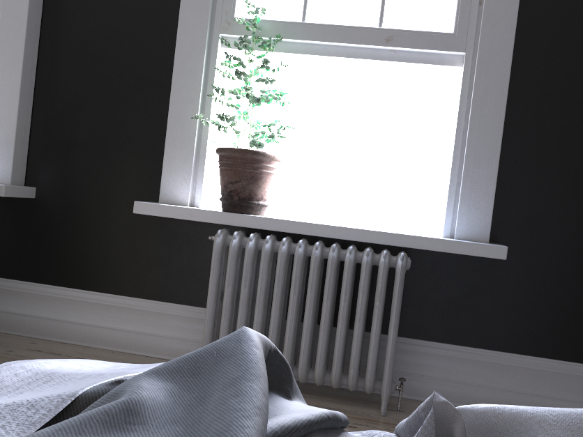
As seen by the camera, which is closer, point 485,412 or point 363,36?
point 485,412

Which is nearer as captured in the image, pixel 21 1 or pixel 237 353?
pixel 237 353

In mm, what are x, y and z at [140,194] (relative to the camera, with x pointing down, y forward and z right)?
(-141, 3728, -900)

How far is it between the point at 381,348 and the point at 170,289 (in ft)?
4.22

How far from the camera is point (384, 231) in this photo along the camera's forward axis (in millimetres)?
3239

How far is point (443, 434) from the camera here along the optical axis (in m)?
0.81

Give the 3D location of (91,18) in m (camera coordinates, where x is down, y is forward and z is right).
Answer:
(-1.20, 3.78, -1.20)

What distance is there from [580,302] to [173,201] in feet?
7.56

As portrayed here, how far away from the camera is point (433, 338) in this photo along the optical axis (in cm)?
340

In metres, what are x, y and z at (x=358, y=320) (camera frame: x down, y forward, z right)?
(0.52, 3.10, 0.34)

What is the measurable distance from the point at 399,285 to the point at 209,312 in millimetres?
995

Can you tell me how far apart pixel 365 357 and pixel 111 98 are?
7.03ft

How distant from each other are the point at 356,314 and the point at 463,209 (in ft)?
2.61

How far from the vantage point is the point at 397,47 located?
3323 mm

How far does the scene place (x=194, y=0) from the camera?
351cm

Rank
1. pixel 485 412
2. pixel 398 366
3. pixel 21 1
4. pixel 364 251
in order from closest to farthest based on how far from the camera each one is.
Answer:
1. pixel 485 412
2. pixel 364 251
3. pixel 398 366
4. pixel 21 1

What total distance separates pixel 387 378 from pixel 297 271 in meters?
0.70

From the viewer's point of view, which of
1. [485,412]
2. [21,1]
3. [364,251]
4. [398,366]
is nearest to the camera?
[485,412]

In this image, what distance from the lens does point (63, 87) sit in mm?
3817

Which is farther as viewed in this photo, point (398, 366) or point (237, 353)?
point (398, 366)

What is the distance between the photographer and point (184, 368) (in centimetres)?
80

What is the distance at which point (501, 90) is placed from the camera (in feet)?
10.5

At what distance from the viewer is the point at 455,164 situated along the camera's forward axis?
129 inches
